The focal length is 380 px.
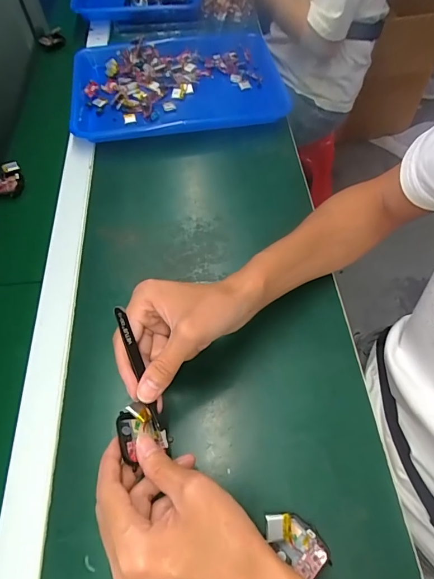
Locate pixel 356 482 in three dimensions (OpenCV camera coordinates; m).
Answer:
(0.122, 0.168, 0.332)

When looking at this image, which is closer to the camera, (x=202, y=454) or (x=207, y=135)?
(x=202, y=454)

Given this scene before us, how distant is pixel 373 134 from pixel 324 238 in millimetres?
1396

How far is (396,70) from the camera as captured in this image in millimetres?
1343

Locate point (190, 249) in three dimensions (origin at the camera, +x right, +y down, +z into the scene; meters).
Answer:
(-0.033, -0.049, 0.472)

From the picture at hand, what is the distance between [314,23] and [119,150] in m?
0.494

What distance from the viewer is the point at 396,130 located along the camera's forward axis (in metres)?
1.610

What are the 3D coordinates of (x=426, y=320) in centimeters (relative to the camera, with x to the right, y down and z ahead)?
(22.0, 3.2, 40.0)

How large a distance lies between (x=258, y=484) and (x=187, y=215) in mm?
325

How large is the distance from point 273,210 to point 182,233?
0.125 metres

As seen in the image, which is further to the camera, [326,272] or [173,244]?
[173,244]

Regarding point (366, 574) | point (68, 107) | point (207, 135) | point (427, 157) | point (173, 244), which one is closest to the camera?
point (366, 574)

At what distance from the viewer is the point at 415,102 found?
1.528 metres

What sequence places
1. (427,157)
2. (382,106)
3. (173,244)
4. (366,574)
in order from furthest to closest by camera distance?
(382,106) → (173,244) → (427,157) → (366,574)

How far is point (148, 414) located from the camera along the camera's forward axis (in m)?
0.312

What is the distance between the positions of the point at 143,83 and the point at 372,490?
0.664 meters

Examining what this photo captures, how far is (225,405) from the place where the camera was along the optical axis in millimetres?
373

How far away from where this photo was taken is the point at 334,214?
42.2cm

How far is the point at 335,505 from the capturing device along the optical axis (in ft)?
1.064

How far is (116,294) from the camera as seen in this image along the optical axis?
0.438 meters

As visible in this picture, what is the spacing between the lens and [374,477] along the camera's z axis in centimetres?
33.4

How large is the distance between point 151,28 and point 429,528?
92.0 centimetres
